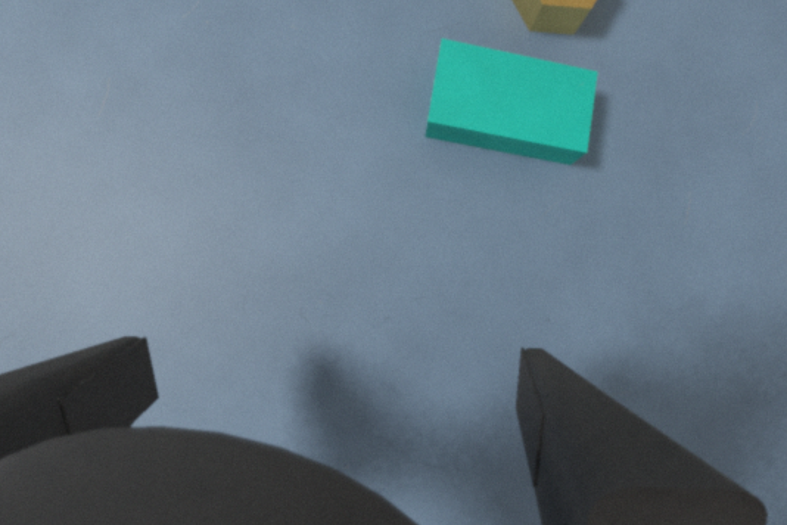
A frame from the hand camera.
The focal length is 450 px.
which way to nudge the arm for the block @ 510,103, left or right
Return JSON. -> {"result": "right"}
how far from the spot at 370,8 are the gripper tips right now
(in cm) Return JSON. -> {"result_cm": 14.2}
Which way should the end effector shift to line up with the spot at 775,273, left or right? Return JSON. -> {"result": "right"}
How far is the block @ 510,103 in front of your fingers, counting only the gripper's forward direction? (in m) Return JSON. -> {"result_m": 0.075}
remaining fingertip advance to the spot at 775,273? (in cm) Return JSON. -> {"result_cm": 7.9}
